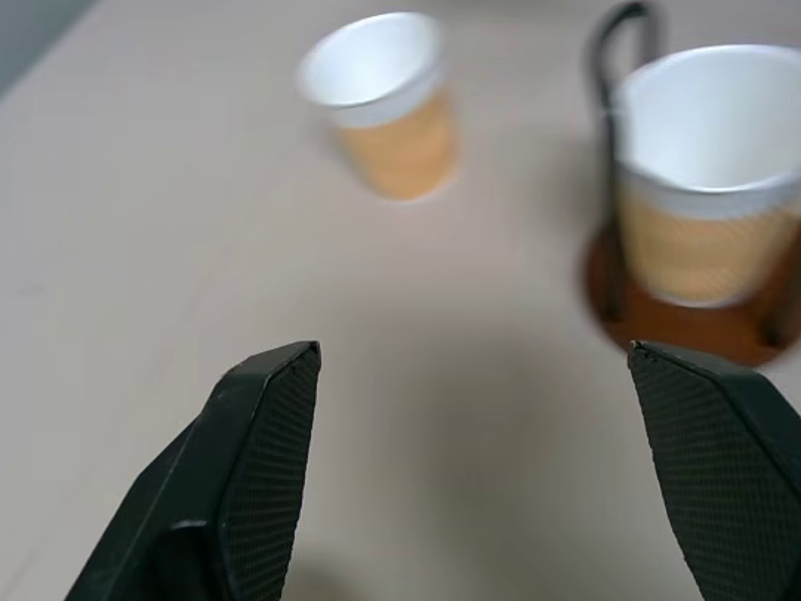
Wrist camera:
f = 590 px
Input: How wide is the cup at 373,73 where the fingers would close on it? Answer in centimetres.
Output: 6.7 centimetres
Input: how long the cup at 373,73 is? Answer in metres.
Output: 0.099 metres
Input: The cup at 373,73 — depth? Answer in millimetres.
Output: 330 millimetres
